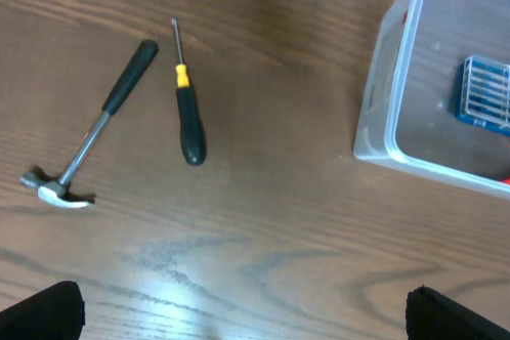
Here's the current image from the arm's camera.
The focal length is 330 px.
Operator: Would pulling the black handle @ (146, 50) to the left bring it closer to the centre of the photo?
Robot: no
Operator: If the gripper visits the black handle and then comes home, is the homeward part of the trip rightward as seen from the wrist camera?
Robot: yes
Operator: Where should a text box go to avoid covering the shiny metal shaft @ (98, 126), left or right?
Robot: right
